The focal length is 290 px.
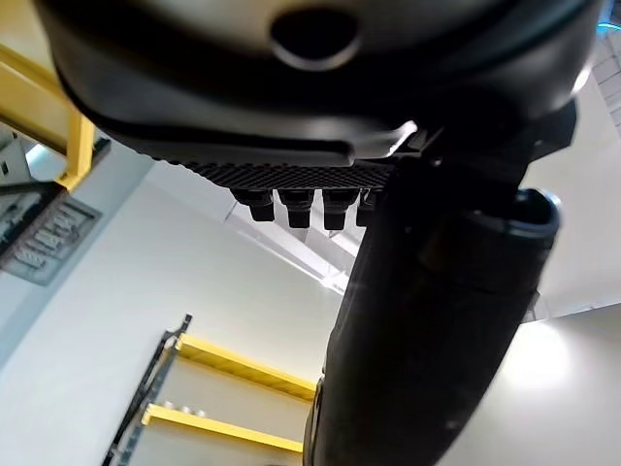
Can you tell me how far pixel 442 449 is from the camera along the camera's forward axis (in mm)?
68

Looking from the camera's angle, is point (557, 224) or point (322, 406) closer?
point (557, 224)

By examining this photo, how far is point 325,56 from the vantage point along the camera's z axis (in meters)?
0.05

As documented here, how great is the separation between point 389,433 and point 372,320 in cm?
2.7

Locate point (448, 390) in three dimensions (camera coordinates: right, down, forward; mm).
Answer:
(27, 31, 63)

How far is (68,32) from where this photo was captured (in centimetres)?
4.3

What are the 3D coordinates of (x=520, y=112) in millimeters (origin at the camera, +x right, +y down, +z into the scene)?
(34, -23, 51)

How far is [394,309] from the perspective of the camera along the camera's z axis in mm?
64

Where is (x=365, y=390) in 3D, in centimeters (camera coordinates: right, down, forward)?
(1.0, 3.4, 7.0)

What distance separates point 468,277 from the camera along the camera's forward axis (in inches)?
2.17

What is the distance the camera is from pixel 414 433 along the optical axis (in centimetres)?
6.7

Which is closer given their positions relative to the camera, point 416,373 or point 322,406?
point 416,373

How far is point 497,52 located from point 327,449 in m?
0.10

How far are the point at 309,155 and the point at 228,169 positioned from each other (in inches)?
1.06

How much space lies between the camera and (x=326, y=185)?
0.284 ft

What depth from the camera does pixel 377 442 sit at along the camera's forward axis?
0.233ft

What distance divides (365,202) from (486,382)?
0.08 metres

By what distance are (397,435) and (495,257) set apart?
47 millimetres

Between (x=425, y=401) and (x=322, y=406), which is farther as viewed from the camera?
(x=322, y=406)

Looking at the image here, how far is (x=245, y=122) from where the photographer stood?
0.06 metres
